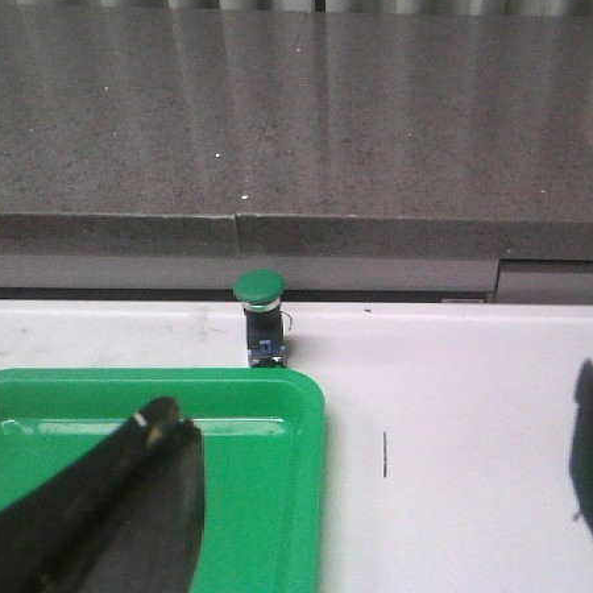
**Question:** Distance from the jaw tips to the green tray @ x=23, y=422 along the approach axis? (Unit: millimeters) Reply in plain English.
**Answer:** 300 mm more.

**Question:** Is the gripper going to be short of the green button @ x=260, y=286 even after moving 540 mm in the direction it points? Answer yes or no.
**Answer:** No.

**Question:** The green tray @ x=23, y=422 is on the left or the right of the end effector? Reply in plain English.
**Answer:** It's left for the green tray @ x=23, y=422.

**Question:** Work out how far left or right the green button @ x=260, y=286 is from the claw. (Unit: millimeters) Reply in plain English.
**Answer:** Just about 88 mm to the left.

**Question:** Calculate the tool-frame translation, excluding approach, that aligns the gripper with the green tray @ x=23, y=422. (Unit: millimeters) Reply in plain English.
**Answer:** Move the gripper 254 mm to the left and 202 mm down.

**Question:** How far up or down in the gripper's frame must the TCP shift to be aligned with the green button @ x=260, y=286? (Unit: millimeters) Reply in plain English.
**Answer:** You'd move 119 mm down.

